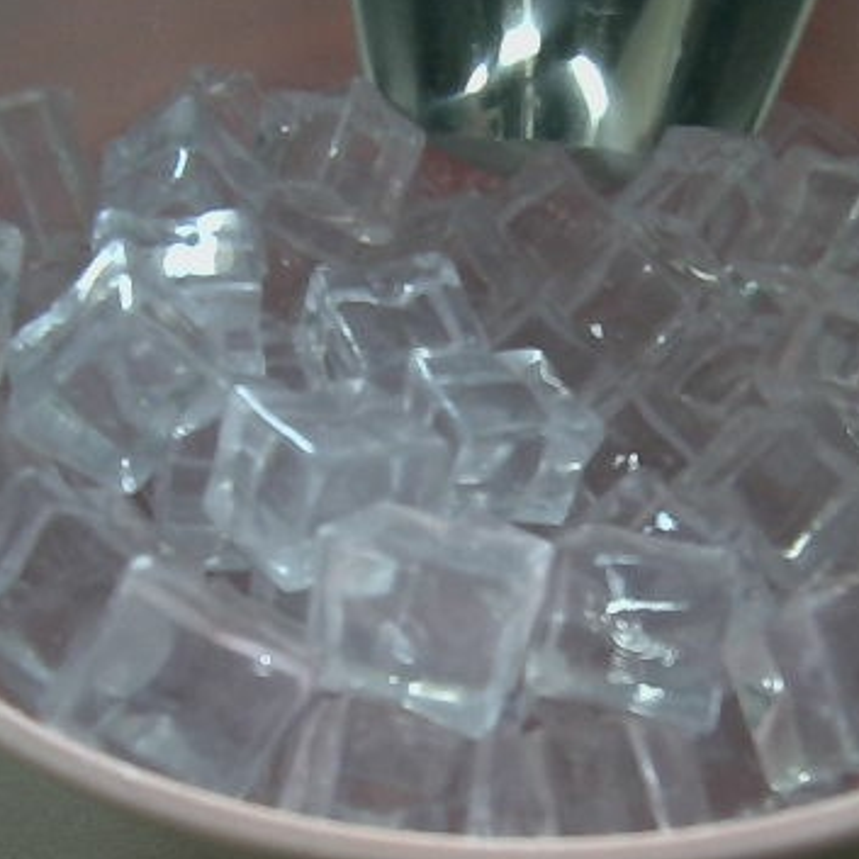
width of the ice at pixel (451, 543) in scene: 2.7 cm.
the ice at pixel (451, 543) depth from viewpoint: 14.6 cm.
